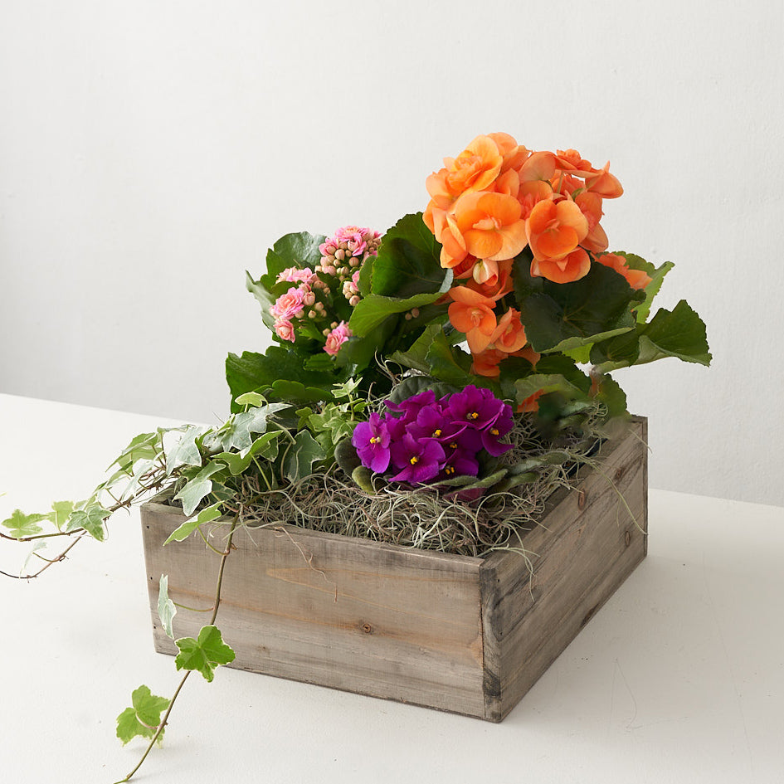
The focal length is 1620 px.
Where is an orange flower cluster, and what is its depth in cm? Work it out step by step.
Position in the image: (508, 223)
Edges: (474, 371), (548, 152)
Size in pixels = √((548 - 474)² + (371 - 152)²) = 231 px
Real size ≈ 16.2 cm
Depth = focal length × real size / size in pixels = 1620 × 16.2 / 231 = 113.6 cm
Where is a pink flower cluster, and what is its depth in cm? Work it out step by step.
Position in the image: (321, 289)
Edges: (289, 342), (364, 229)
Size in pixels = √((364 - 289)² + (342 - 229)²) = 136 px
Real size ≈ 10.3 cm
Depth = focal length × real size / size in pixels = 1620 × 10.3 / 136 = 122.7 cm
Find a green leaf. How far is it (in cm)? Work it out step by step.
Position in the image: (579, 310)
Edges: (526, 327), (640, 292)
Size in pixels = √((640 - 526)² + (327 - 292)²) = 119 px
Real size ≈ 8.6 cm
Depth = focal length × real size / size in pixels = 1620 × 8.6 / 119 = 117.1 cm
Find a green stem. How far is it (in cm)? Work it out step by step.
Position in the image: (189, 671)
Edges: (124, 783), (239, 517)
Size in pixels = √((239 - 124)² + (783 - 517)²) = 290 px
Real size ≈ 19.2 cm
Depth = focal length × real size / size in pixels = 1620 × 19.2 / 290 = 107.3 cm
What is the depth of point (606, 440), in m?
1.24
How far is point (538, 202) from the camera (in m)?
1.12
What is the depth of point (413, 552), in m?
1.06
